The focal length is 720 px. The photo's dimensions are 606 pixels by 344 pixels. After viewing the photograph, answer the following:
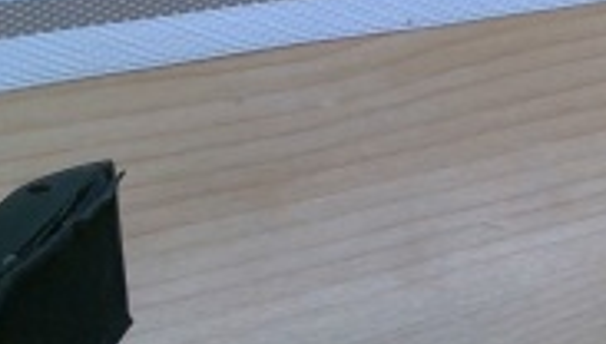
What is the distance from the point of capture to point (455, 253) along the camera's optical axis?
0.143 metres

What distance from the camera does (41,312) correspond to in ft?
0.242

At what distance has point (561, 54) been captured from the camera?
0.174 meters

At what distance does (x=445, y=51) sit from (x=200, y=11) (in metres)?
0.059

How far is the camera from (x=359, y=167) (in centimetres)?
15.2

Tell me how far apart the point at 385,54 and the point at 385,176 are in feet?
0.110

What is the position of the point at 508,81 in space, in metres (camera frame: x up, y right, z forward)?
(0.022, 0.049, 0.168)

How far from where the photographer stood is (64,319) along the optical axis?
7.9cm

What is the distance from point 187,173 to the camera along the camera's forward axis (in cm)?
14.7

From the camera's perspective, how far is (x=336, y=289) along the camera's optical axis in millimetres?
137

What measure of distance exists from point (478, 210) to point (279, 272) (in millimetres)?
44

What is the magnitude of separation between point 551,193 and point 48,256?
0.367 ft

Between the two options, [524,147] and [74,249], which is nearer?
[74,249]

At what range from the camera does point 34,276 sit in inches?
2.85

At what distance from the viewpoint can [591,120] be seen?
165 mm

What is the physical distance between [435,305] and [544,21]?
8.5 centimetres

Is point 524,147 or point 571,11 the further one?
point 571,11

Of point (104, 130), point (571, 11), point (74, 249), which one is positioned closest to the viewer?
point (74, 249)

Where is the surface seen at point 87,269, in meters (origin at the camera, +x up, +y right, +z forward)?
(-0.011, -0.024, 0.083)

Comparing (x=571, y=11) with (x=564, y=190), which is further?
(x=571, y=11)

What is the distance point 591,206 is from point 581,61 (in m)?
0.042

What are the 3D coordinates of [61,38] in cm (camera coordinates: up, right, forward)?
(3.0, -5.3, 16.2)

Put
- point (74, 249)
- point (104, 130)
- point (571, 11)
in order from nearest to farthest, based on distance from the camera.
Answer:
point (74, 249), point (104, 130), point (571, 11)
